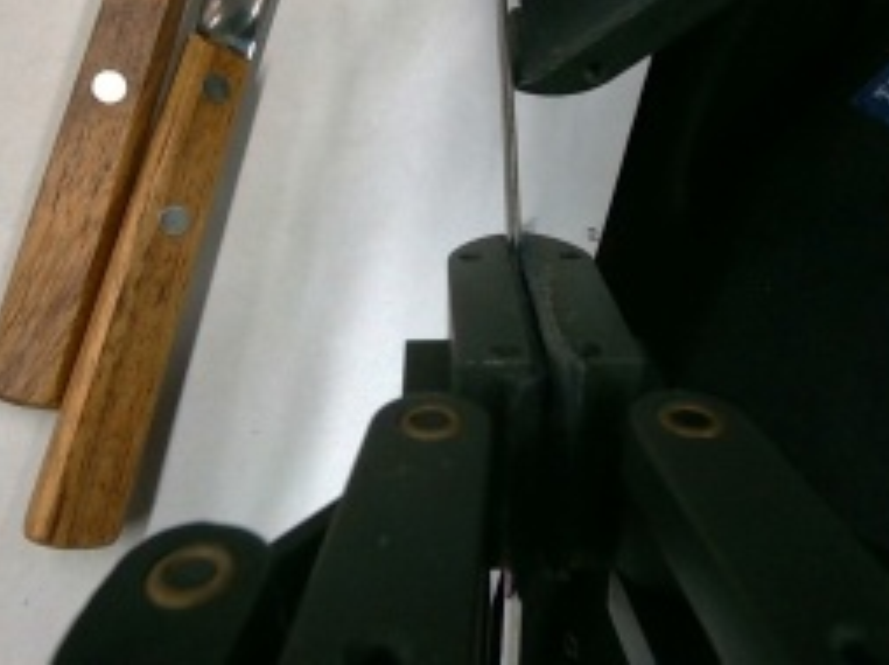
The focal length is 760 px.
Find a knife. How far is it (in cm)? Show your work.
Position in the image: (134, 36)
Endpoints: (73, 99), (149, 124)
Span in pixels = sqrt((149 - 73)^2 + (124 - 99)^2) = 80 px
Actual span ≈ 1.4 cm
Depth = focal length * actual span / span in pixels = 760 * 1.4 / 80 = 13.3 cm
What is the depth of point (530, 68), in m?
0.116
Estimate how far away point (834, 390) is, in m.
0.185
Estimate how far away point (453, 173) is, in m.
0.166
